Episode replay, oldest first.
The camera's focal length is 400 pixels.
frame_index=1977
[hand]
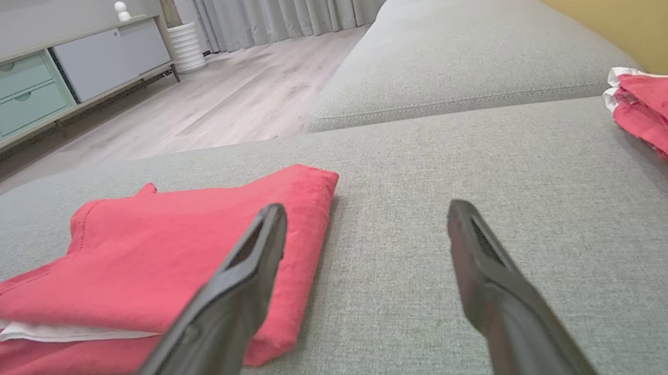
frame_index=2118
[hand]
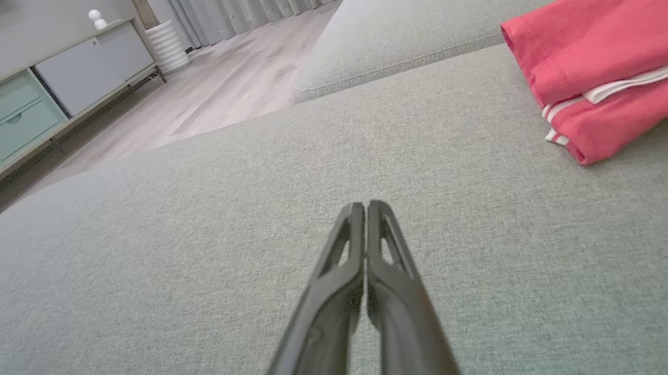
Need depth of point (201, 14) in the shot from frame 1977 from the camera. Roughly 387.4 cm.
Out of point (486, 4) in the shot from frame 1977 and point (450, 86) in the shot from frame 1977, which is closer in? Point (450, 86) in the shot from frame 1977.
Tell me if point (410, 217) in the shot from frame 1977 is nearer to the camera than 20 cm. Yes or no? No.
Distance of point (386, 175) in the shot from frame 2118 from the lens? Roughly 26.7 cm.
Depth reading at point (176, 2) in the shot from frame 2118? Roughly 377.4 cm.
